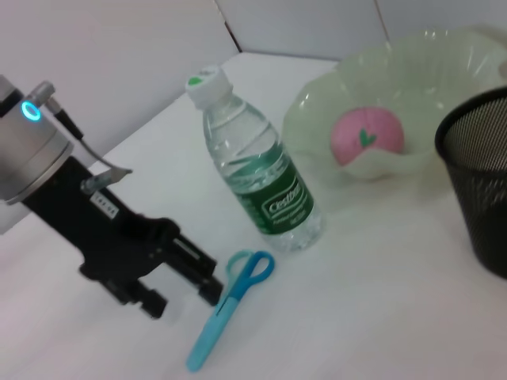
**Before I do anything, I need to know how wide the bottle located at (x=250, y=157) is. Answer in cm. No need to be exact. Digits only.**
5

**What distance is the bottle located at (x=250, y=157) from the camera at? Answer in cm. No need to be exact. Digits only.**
36

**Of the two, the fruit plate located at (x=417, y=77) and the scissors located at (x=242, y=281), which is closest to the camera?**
scissors

